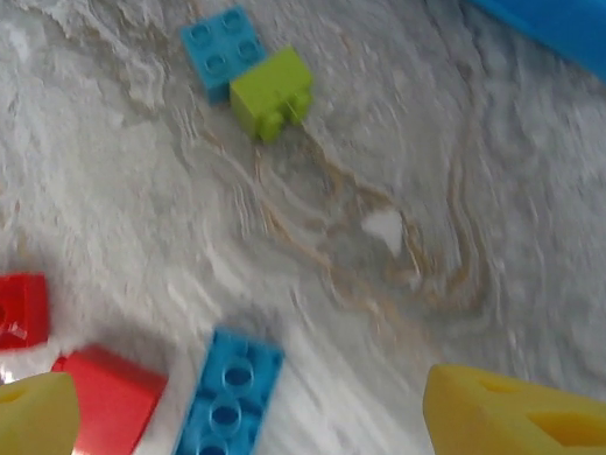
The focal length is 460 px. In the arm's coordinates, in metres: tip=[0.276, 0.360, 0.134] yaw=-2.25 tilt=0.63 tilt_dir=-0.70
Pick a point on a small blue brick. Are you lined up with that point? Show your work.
Small blue brick: pixel (224, 48)
Where the gripper would land if it went straight down: (246, 348)
Error right in the image ≈ -0.007 m
Error up in the image ≈ 0.132 m
Image right, in the arm's axes = (cos(yaw), sin(yaw)) = (cos(-2.25), sin(-2.25)) = (-0.628, -0.778)
Image up, in the arm's axes = (-sin(yaw), cos(yaw)) = (0.778, -0.628)
Move = error right × image right + error up × image up = -0.007 × (-0.628, -0.778) + 0.132 × (0.778, -0.628) = (0.107, -0.077) m
New position = tip + move = (0.276, 0.360) + (0.107, -0.077) = (0.383, 0.283) m
Length of the move = √(0.107² + (-0.077)²) = 0.132 m
Lined up (within 0.02 m)? 0.132 ≥ 0.02, so no
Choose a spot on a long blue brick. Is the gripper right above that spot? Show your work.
Long blue brick: pixel (224, 410)
Where the gripper would land if it went straight down: (246, 348)
Error right in the image ≈ -0.008 m
Error up in the image ≈ -0.025 m
Image right, in the arm's axes = (cos(yaw), sin(yaw)) = (cos(-2.25), sin(-2.25)) = (-0.628, -0.778)
Image up, in the arm's axes = (-sin(yaw), cos(yaw)) = (0.778, -0.628)
Move = error right × image right + error up × image up = -0.008 × (-0.628, -0.778) + (-0.025) × (0.778, -0.628) = (-0.014, 0.022) m
New position = tip + move = (0.276, 0.360) + (-0.014, 0.022) = (0.262, 0.382) m
Length of the move = √((-0.014)² + 0.022²) = 0.026 m
Lined up (within 0.02 m)? 0.026 ≥ 0.02, so no
